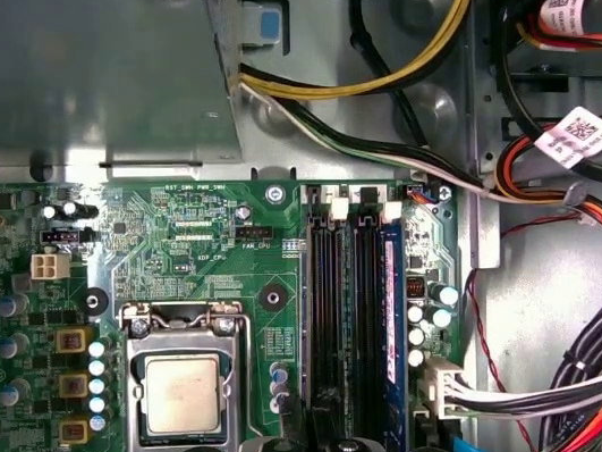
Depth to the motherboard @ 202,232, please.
18.8 cm

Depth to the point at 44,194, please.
18.2 cm

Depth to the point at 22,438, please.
17.7 cm

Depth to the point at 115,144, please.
15.7 cm

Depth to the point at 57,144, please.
15.3 cm

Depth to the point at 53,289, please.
18.1 cm

